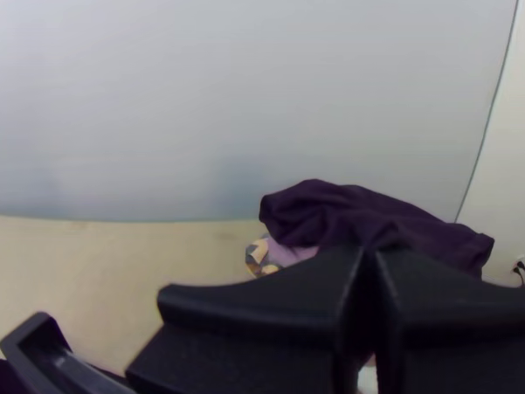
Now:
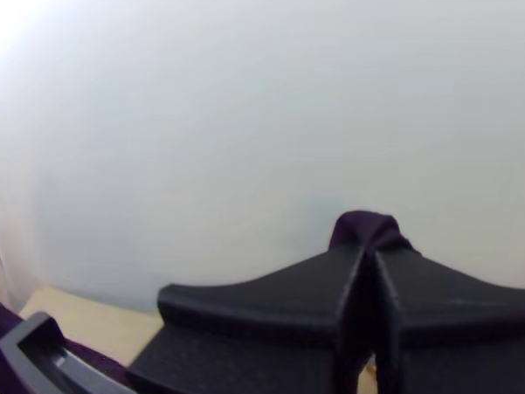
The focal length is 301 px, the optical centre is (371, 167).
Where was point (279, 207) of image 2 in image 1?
[170, 76]
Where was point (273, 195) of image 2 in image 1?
[167, 62]
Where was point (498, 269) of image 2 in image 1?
[402, 177]
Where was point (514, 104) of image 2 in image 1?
out of view
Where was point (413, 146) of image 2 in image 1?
[313, 20]
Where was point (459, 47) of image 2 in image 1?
out of view
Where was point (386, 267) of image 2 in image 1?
on the gripper
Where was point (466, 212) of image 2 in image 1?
[367, 102]
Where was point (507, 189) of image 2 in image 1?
[413, 85]
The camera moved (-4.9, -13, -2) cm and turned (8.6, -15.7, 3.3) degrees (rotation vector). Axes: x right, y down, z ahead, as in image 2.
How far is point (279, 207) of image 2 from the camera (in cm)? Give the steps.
In image 1: (170, 76)
Lens distortion: too large to triangulate
Depth ≈ 48.4 cm
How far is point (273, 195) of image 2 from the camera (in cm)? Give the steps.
In image 1: (167, 62)
Lens distortion: too large to triangulate
Depth ≈ 47.5 cm
